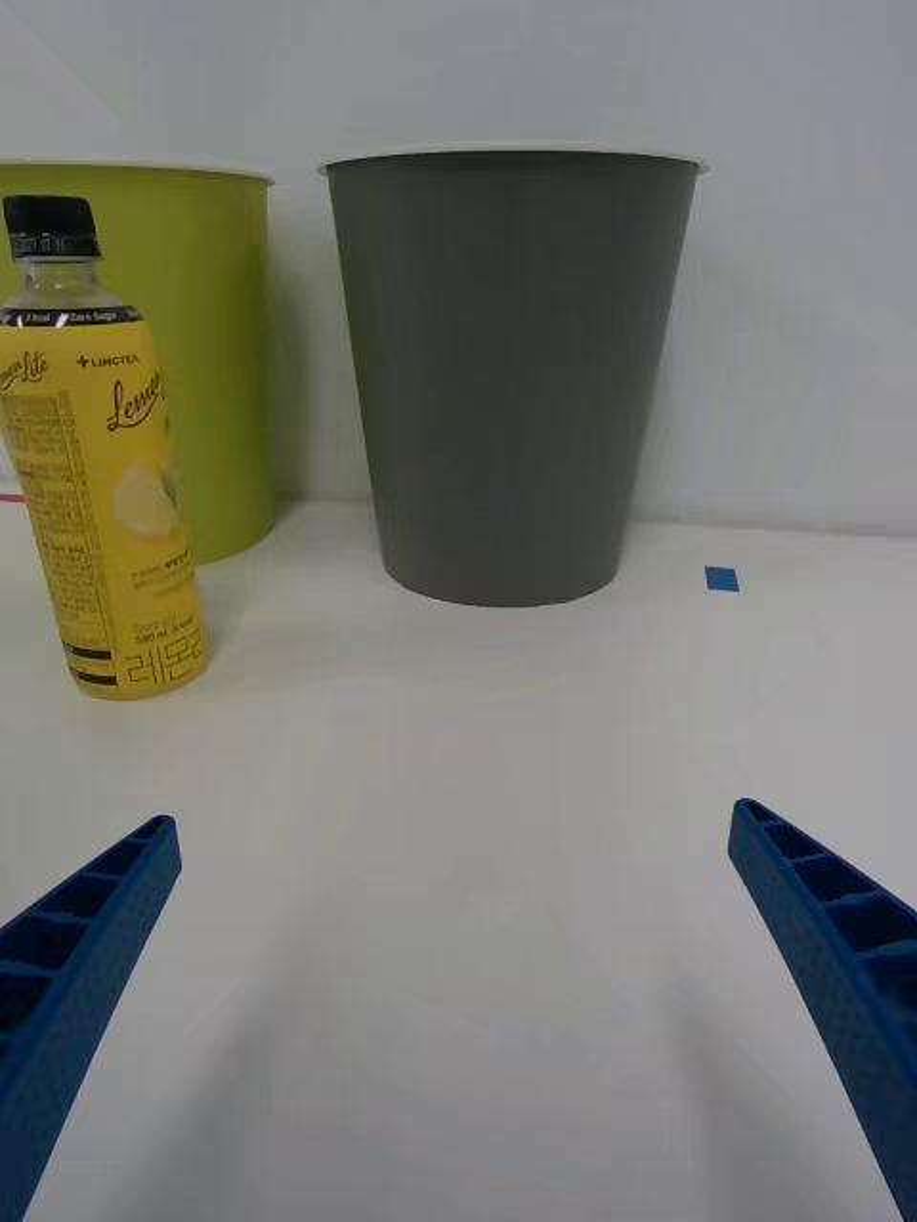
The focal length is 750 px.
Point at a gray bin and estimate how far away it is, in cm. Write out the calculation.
Position in the image: (509, 382)
Edges: (512, 149), (512, 608)
Size in pixels = 608 − 149 = 459 px
True size ≈ 23.0 cm
Distance from the camera = focal length × true size / size in pixels = 750 × 23.0 / 459 = 37.6 cm
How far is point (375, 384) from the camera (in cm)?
41.2
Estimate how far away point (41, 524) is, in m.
0.311
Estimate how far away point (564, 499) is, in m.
0.413
